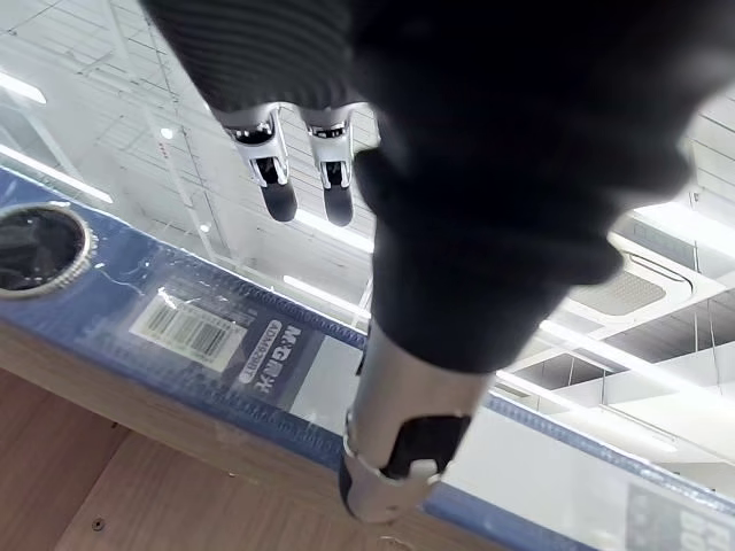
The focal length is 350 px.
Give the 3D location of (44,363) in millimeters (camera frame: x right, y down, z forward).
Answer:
(-94, 22, 98)

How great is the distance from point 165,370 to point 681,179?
0.11 metres

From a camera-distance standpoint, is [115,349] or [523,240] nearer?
[523,240]

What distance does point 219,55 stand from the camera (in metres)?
0.06

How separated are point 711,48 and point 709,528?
132mm

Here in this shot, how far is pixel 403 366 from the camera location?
0.06 meters

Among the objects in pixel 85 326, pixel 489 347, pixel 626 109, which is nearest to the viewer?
pixel 626 109

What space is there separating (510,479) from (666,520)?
4.9 cm

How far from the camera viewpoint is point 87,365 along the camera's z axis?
3.48 inches

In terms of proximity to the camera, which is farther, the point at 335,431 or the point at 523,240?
the point at 335,431

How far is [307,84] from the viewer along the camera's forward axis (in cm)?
7.3

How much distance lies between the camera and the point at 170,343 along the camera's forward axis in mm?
93

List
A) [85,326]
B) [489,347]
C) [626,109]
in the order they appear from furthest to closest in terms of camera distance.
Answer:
[85,326] → [489,347] → [626,109]

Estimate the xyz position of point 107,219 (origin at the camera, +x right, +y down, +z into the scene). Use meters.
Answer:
(-0.076, -0.018, 0.099)

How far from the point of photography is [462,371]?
64 millimetres

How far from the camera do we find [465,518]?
91mm

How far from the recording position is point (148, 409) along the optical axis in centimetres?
10.0

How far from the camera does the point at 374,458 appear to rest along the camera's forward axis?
0.235 ft

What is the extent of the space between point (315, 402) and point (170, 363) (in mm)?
39

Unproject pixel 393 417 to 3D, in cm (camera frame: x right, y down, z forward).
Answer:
(0.3, 2.5, 6.6)

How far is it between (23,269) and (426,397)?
10.4 cm

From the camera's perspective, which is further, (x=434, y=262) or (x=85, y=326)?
(x=85, y=326)

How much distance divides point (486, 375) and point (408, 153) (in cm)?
4.3
